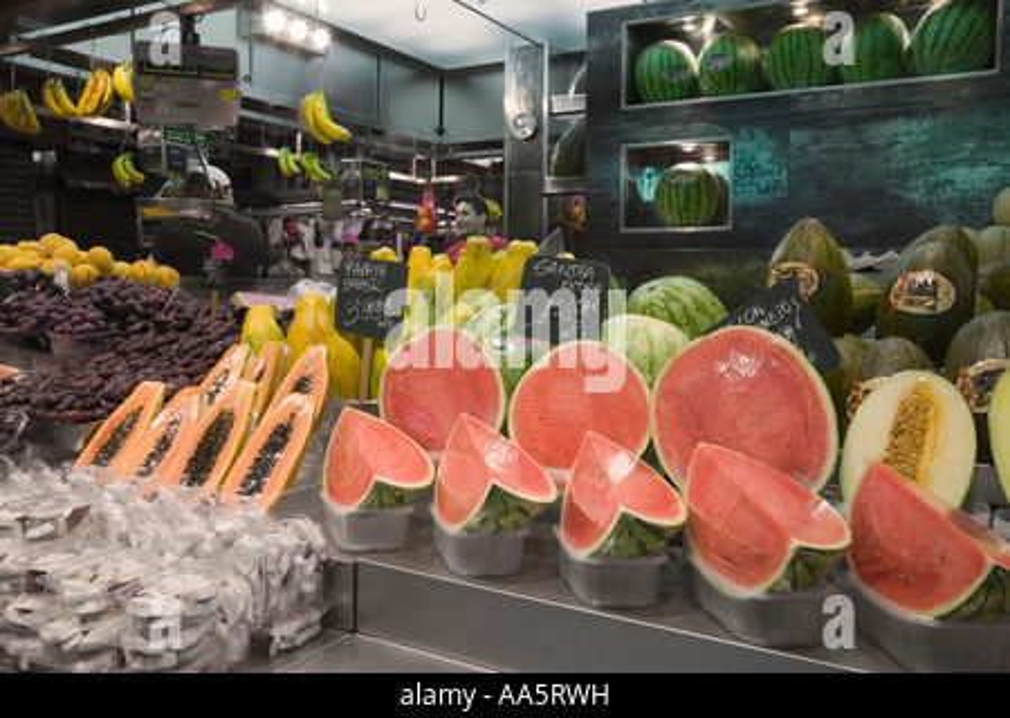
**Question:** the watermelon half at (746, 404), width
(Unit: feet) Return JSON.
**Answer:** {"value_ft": 0.9}

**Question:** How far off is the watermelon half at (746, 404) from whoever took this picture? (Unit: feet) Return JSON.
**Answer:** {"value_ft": 5.6}

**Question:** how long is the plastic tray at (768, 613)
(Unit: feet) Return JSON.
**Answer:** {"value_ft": 0.5}

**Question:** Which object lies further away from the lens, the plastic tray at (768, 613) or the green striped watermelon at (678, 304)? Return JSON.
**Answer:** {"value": "green striped watermelon"}

